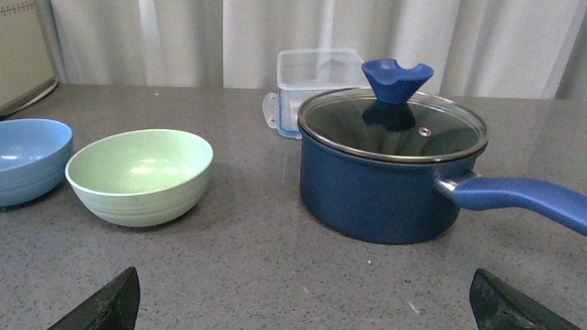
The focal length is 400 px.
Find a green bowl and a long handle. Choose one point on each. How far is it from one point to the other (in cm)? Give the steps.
Green bowl: pixel (138, 179), depth ≈ 43.0 cm
Long handle: pixel (473, 193), depth ≈ 28.5 cm
Difference across the image ≈ 28.3 cm
Depth difference = 43.0 - 28.5 = 14.5 cm
Distance = √(difference across the image² + depth difference²) = √(28.3² + 14.5²) = 31.8 cm
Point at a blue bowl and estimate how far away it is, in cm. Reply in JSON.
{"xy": [17, 168], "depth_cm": 36.1}
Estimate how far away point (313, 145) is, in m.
0.346
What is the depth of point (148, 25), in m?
0.700
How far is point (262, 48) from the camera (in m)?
0.706
